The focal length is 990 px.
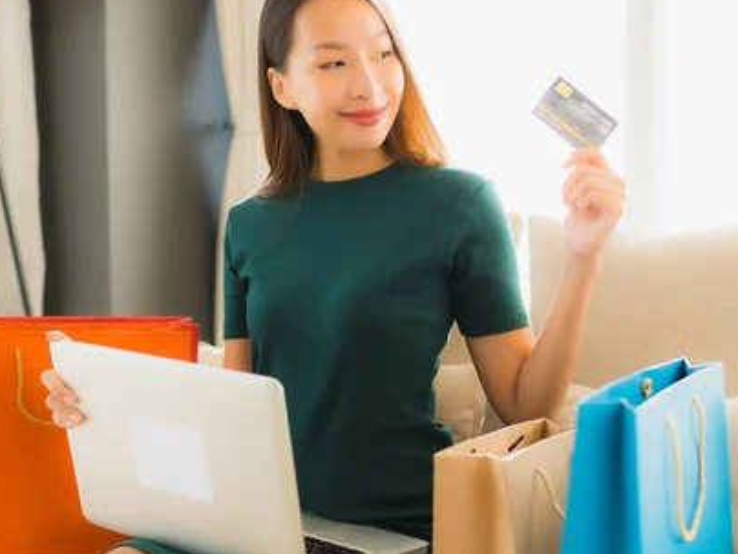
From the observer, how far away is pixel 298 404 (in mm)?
1291

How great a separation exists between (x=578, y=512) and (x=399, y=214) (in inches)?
22.3

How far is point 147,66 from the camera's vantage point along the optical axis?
232 centimetres

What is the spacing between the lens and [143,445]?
1.06 metres

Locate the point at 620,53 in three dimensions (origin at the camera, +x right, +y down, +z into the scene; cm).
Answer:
(51, -45, 203)

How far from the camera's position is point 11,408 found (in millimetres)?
1341

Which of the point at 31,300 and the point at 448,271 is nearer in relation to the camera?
the point at 448,271

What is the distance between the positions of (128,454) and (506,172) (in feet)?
4.16

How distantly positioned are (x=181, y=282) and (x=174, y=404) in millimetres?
1460

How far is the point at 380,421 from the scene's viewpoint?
4.11 feet

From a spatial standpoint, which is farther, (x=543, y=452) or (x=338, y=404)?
(x=338, y=404)

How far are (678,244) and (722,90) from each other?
67cm

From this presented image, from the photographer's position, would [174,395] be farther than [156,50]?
No

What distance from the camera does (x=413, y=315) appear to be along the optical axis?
49.4 inches

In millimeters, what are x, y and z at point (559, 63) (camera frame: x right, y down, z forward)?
(395, -443, 2079)

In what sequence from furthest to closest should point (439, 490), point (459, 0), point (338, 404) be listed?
point (459, 0) → point (338, 404) → point (439, 490)

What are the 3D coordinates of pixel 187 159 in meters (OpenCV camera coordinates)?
(-0.44, -0.29, 2.41)

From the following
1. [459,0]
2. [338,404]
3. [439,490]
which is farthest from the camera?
[459,0]

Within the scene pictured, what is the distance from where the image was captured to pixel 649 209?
2036 millimetres

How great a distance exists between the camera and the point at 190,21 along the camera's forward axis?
7.95 ft

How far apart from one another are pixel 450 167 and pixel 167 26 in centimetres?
126

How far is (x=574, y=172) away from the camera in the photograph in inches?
45.3

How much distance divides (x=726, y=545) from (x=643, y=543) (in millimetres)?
309
